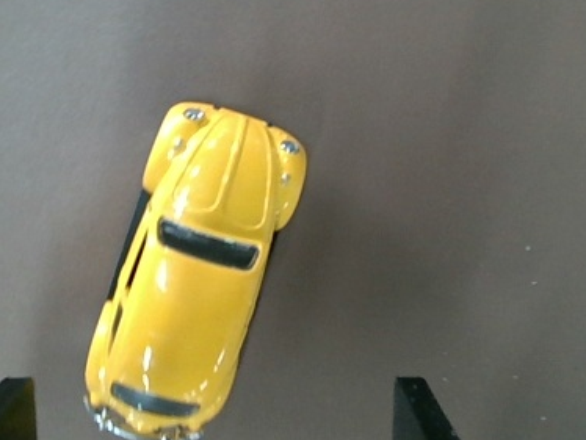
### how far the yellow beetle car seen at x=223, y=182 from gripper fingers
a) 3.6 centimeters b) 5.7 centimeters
b

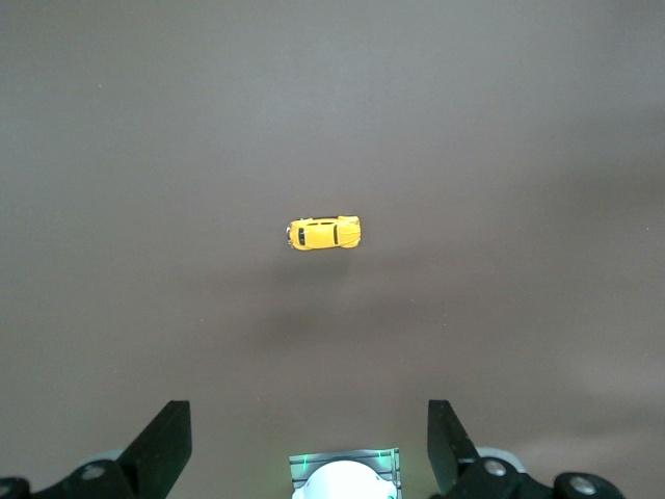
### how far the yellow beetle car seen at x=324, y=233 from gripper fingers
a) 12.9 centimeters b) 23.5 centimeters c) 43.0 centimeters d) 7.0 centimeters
c

